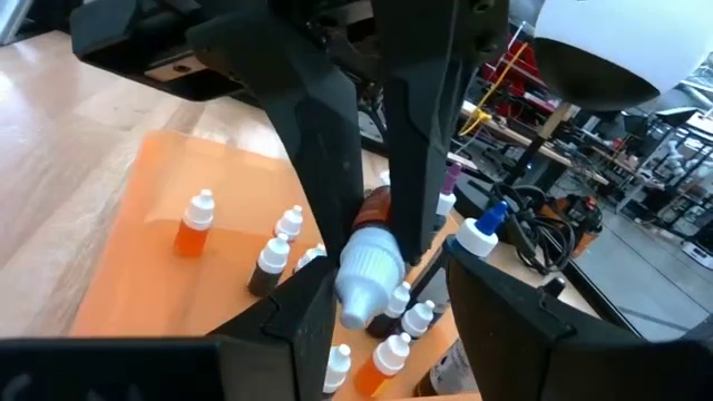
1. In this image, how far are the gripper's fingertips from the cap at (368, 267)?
~2 centimeters
